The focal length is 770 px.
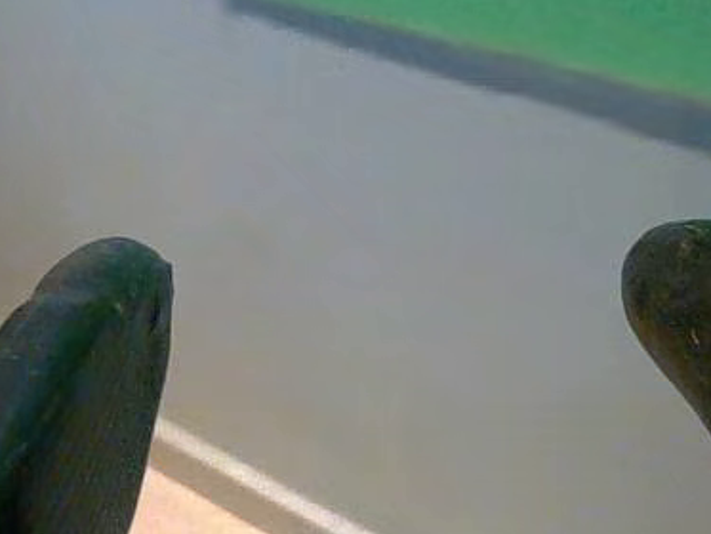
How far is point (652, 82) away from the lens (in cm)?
27.8

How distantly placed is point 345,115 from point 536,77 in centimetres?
11.3

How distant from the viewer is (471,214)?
0.383m

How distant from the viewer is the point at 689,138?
28.5 centimetres

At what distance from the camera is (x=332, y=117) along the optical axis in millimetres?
393

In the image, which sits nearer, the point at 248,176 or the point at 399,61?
the point at 399,61

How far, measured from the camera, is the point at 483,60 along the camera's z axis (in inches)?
12.37

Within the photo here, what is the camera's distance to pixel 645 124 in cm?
29.2

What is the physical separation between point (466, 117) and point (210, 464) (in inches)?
22.82

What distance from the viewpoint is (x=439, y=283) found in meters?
0.435

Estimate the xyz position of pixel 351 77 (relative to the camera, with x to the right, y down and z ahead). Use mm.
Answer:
(-2, -91, 365)

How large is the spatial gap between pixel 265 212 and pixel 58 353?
0.418 meters

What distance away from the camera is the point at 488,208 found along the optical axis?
37.2 cm

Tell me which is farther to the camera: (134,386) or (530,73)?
(530,73)

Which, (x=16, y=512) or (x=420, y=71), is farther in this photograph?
(x=420, y=71)

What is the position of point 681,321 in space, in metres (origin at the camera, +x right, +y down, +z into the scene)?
(0.038, 0.006, 0.089)

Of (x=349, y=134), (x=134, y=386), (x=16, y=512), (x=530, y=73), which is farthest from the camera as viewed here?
(x=349, y=134)

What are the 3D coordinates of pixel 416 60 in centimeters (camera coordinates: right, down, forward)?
(2.7, -9.2, 33.5)

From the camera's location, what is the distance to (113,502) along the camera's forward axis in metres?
0.081

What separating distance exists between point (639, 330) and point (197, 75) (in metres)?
0.374

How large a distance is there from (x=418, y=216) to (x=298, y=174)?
0.079 meters

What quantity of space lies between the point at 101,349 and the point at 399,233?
35.5 cm

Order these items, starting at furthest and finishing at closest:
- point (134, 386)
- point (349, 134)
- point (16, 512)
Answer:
point (349, 134), point (134, 386), point (16, 512)
